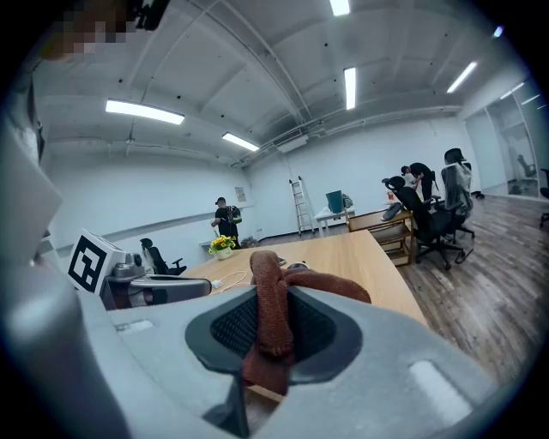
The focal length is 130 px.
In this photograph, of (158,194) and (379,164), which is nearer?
(158,194)

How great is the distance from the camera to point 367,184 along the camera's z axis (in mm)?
3170

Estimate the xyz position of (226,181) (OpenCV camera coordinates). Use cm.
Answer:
(-162.2, -131.7, 402.0)

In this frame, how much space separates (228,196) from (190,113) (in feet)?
8.376

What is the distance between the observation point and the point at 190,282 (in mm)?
141

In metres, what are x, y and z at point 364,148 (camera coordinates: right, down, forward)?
(2.563, -2.098, 3.031)

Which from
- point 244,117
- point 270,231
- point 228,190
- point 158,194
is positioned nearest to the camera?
point 158,194

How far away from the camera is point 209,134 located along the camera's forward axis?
2.669 metres

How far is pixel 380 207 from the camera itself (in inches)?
121.27

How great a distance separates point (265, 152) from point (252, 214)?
7.795 feet

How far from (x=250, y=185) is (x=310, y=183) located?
7.801 feet

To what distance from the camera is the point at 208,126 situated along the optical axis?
2.277 meters

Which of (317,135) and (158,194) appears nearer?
(158,194)

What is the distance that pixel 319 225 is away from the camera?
72.74 inches

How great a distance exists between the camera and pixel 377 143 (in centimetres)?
281.4

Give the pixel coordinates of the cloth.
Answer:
[270,312]

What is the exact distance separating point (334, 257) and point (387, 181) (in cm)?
126.4

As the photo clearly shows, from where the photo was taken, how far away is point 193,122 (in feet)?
6.573
